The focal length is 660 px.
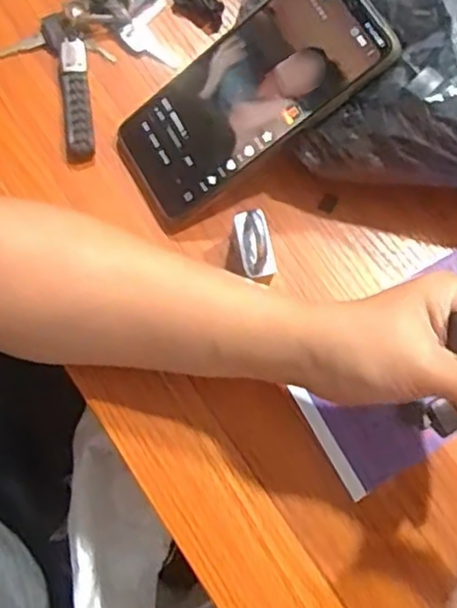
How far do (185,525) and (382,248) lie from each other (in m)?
0.204

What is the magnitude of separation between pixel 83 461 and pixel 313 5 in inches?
13.07

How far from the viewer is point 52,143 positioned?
0.422m

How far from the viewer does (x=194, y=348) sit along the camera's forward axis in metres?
0.331

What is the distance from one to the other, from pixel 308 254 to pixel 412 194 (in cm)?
8.1

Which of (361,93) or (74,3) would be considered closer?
(361,93)

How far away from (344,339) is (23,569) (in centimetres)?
30.1

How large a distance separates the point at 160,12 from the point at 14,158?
0.144 metres

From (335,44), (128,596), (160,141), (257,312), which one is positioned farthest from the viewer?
(128,596)

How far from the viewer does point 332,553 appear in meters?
0.368

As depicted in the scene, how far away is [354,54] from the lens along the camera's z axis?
35.7cm

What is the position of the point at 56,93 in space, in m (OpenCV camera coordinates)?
(-0.113, -0.139, 0.432)

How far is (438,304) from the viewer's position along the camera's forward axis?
296mm

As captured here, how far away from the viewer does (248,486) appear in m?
0.376

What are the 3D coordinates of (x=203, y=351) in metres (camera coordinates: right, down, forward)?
(-0.012, 0.023, 0.331)

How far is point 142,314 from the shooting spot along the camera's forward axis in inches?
12.98

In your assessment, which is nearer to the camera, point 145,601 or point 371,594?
point 371,594

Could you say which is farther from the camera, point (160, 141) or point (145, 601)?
point (145, 601)

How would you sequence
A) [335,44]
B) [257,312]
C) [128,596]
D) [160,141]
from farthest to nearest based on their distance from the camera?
1. [128,596]
2. [160,141]
3. [335,44]
4. [257,312]

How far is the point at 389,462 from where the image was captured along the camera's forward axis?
0.380m

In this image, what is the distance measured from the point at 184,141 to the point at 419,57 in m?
0.144

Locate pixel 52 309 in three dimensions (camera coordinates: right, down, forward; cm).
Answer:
(-8.7, 0.2, 33.2)

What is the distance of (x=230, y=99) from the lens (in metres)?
0.385
